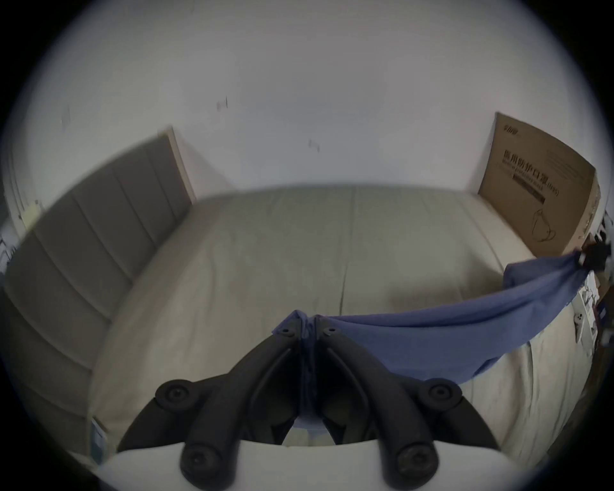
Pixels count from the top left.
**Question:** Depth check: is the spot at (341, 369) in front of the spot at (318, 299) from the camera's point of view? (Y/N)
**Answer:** Y

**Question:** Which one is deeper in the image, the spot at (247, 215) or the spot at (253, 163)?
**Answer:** the spot at (253, 163)

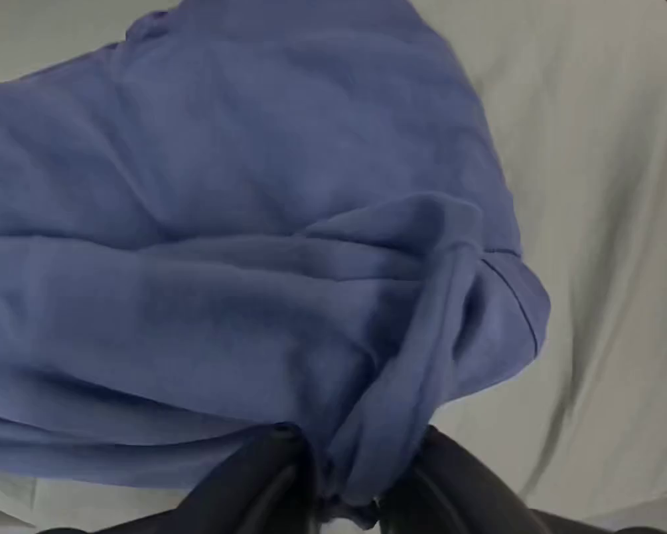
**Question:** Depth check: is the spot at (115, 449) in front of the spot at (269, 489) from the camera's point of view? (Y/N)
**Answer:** N

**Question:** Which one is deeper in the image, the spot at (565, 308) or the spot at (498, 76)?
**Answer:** the spot at (498, 76)

